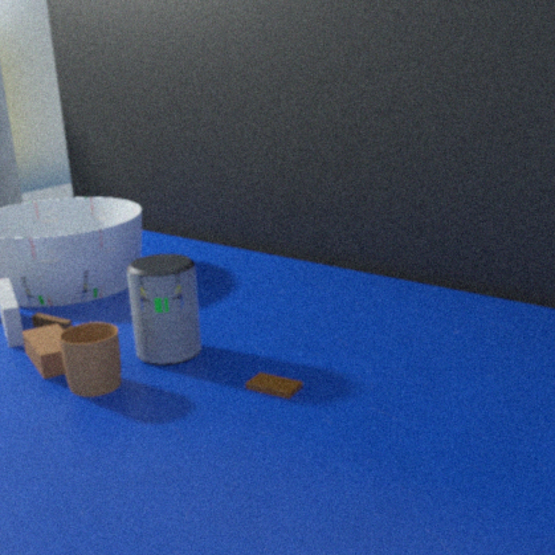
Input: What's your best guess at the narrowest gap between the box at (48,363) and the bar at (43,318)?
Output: 3.3cm.
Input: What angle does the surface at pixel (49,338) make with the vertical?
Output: 90 deg.
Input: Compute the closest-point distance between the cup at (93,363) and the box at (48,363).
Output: 1.7cm.
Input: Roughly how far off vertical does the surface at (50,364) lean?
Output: 0 deg.
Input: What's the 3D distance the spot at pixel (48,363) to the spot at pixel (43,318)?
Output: 15.3cm.
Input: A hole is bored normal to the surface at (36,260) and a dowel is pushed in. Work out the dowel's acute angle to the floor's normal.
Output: 85 deg.
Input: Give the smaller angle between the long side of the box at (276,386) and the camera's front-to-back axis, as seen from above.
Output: 59 deg.
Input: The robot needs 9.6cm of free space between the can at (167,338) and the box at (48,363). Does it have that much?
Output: No.
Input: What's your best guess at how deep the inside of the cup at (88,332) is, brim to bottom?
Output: 5.7cm.
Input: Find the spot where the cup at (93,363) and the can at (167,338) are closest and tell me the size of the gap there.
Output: 3.6cm.
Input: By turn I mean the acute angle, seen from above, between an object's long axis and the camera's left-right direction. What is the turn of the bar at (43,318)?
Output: 32 deg.
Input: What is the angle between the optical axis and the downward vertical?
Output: 72 deg.
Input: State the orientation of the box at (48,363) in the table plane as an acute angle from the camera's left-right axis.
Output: 60 deg.
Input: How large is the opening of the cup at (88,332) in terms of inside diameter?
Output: 5.6cm.
